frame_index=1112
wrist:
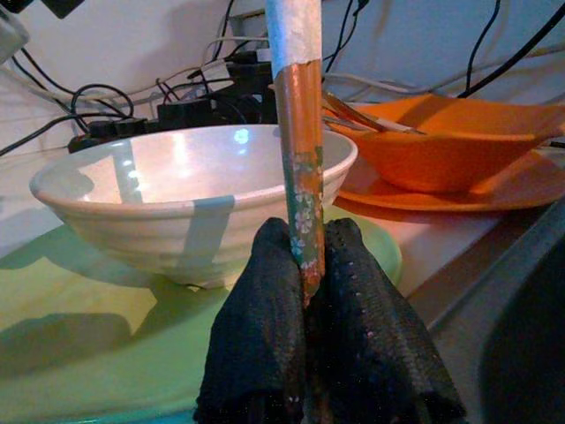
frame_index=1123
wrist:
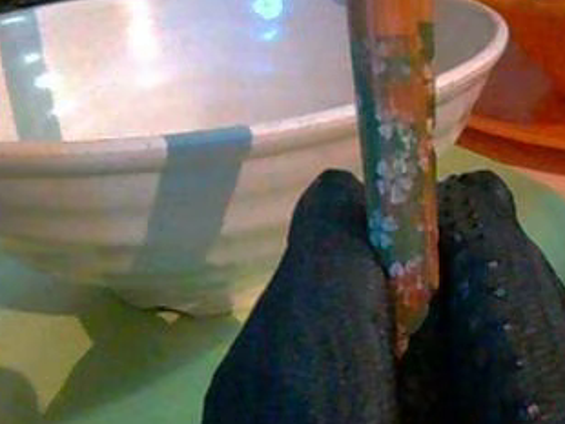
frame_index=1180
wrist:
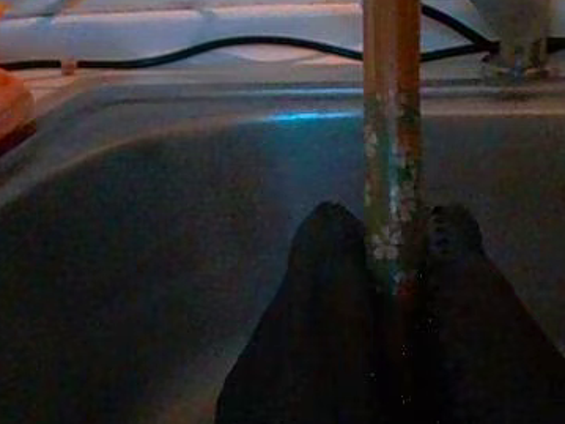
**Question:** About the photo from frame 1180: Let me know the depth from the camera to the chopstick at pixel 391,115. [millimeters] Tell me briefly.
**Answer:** 84 millimetres, roughly.

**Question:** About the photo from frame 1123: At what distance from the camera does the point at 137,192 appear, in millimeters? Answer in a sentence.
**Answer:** The depth is 138 millimetres.

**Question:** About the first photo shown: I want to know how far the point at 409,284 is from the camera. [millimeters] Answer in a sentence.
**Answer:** The point at 409,284 sits about 198 millimetres away.

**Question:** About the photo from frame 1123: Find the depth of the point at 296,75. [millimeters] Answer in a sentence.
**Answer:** I'd estimate 255 millimetres.

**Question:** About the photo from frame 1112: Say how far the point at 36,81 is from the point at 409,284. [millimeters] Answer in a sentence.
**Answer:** That's roughly 650 millimetres.

